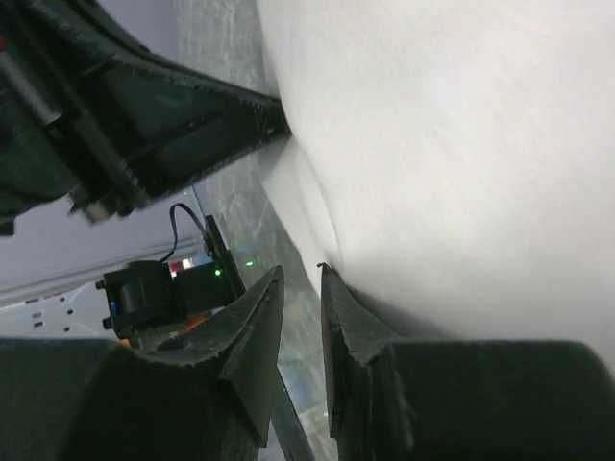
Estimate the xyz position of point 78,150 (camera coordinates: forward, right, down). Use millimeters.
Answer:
(165, -105, -35)

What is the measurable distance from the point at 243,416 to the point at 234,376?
1.6 centimetres

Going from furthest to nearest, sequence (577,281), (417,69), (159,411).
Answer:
(417,69), (577,281), (159,411)

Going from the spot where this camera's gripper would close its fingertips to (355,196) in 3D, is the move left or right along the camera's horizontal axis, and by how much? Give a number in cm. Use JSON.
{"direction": "right", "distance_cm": 1.9}

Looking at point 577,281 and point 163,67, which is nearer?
point 577,281

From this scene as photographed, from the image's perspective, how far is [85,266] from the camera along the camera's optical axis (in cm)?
70.0

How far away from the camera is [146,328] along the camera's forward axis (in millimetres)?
431

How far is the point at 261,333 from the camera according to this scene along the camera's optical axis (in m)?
0.11

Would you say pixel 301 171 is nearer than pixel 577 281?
No

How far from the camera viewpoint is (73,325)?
1.325 ft

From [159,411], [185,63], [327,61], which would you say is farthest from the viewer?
[185,63]

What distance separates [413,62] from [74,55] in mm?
143

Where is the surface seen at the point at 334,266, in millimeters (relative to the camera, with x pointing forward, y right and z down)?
(153, 8, 15)

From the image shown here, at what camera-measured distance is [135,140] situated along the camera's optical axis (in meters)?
0.17

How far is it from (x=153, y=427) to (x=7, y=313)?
1.483ft

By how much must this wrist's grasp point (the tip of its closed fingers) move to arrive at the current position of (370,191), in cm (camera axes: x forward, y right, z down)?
(-2.7, 2.3, -3.0)

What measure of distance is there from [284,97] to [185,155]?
5.7 centimetres

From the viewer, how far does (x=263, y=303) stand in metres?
0.11

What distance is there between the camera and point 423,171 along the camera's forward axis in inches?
4.06

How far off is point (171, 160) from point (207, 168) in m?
0.02

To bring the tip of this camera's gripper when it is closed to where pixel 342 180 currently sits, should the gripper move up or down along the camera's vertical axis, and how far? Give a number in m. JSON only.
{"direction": "up", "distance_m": 0.036}

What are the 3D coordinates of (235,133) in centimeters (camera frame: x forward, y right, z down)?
(17.8, -3.7, -4.5)

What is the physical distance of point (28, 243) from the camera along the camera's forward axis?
64.4cm

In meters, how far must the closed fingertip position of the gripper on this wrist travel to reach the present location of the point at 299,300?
0.13

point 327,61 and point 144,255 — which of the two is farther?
point 144,255

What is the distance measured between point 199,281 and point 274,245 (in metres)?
0.21

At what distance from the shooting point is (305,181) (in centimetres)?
16.9
